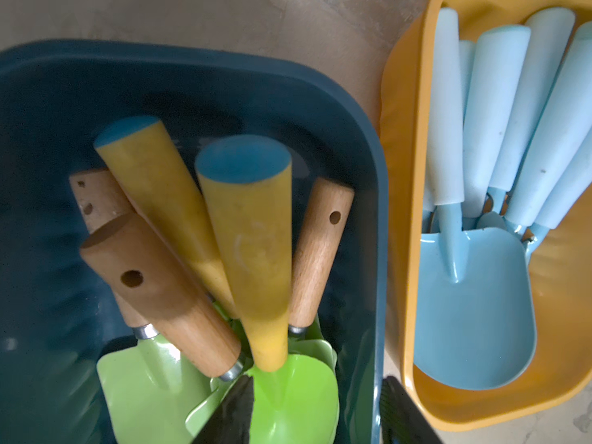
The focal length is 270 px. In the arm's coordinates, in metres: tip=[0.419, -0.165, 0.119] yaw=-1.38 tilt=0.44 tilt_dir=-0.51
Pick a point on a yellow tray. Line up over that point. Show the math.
Yellow tray: pixel (579, 266)
Spot straight below the gripper: (291, 319)
Offset right in the image: about 0.210 m
Offset up in the image: about 0.015 m
Image right, in the arm's axes = (cos(yaw), sin(yaw)) = (cos(-1.38), sin(-1.38)) = (0.190, -0.982)
Image up, in the arm's axes = (-sin(yaw), cos(yaw)) = (0.982, 0.190)
Move = offset right * image right + offset up * image up = 0.210 * (0.190, -0.982) + 0.015 * (0.982, 0.190) = (0.055, -0.203) m
Goal = tip + move = (0.419, -0.165) + (0.055, -0.203) = (0.474, -0.368) m
Distance to move = sqrt(0.055^2 + (-0.203)^2) = 0.210 m
Already lined up (within 0.02 m)? 0.210 >= 0.02, so no
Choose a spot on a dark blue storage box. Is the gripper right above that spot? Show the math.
Dark blue storage box: pixel (32, 310)
Spot straight below the gripper: (291, 319)
Offset right in the image: about -0.113 m
Offset up in the image: about 0.017 m
Image right, in the arm's axes = (cos(yaw), sin(yaw)) = (cos(-1.38), sin(-1.38)) = (0.190, -0.982)
Image up, in the arm's axes = (-sin(yaw), cos(yaw)) = (0.982, 0.190)
Move = offset right * image right + offset up * image up = -0.113 * (0.190, -0.982) + 0.017 * (0.982, 0.190) = (-0.005, 0.114) m
Goal = tip + move = (0.419, -0.165) + (-0.005, 0.114) = (0.414, -0.051) m
Distance to move = sqrt((-0.005)^2 + 0.114^2) = 0.114 m
Lined up (within 0.02 m)? 0.114 >= 0.02, so no
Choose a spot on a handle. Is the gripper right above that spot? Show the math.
Handle: pixel (124, 251)
Spot straight below the gripper: (291, 319)
Offset right in the image: about -0.063 m
Offset up in the image: about 0.046 m
Image right, in the arm's axes = (cos(yaw), sin(yaw)) = (cos(-1.38), sin(-1.38)) = (0.190, -0.982)
Image up, in the arm's axes = (-sin(yaw), cos(yaw)) = (0.982, 0.190)
Move = offset right * image right + offset up * image up = -0.063 * (0.190, -0.982) + 0.046 * (0.982, 0.190) = (0.033, 0.071) m
Goal = tip + move = (0.419, -0.165) + (0.033, 0.071) = (0.452, -0.094) m
Distance to move = sqrt(0.033^2 + 0.071^2) = 0.078 m
Lined up (within 0.02 m)? 0.078 >= 0.02, so no
